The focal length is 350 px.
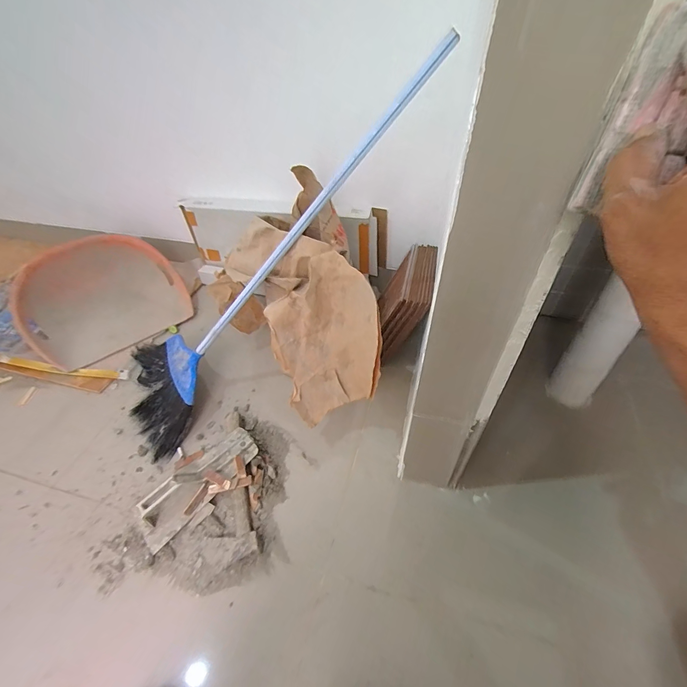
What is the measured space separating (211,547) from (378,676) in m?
0.338

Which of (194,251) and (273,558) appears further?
(194,251)

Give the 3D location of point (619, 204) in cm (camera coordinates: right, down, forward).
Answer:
(16.6, -8.3, 20.7)

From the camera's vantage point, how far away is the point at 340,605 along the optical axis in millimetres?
573

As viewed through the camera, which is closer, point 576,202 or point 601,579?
point 576,202

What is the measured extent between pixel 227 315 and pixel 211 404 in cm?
24.3

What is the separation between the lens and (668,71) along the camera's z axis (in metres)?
0.212

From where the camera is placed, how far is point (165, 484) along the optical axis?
2.119 feet

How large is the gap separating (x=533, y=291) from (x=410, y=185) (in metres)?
0.681

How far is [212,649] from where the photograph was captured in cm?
53.6

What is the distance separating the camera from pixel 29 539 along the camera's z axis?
66.7 centimetres

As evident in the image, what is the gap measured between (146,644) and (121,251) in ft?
3.738

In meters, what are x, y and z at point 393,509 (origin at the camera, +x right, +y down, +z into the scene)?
(0.098, 0.323, 0.674)

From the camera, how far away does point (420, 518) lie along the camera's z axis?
0.665m

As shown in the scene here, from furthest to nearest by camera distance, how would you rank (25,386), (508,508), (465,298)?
(25,386), (508,508), (465,298)

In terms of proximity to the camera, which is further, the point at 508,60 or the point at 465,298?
the point at 465,298

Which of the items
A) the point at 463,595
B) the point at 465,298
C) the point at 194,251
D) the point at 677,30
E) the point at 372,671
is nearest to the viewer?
the point at 677,30

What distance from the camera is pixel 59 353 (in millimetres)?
1027

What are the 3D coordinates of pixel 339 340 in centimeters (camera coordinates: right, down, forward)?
(-0.8, -0.6, 69.6)

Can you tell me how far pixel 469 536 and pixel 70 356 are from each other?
3.816 ft

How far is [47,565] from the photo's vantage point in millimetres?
627

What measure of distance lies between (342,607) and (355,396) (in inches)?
14.14

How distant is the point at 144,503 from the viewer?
633 millimetres
